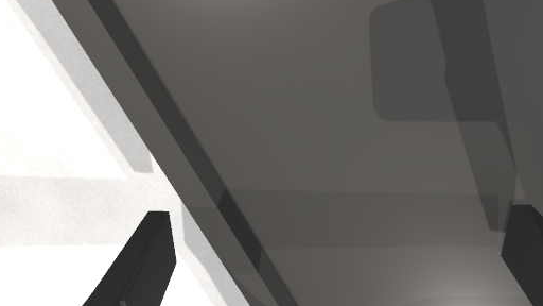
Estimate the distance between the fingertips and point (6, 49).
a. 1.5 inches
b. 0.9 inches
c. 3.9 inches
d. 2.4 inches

c

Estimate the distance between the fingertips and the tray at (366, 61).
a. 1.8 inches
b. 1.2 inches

a

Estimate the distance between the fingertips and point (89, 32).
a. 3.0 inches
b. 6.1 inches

a

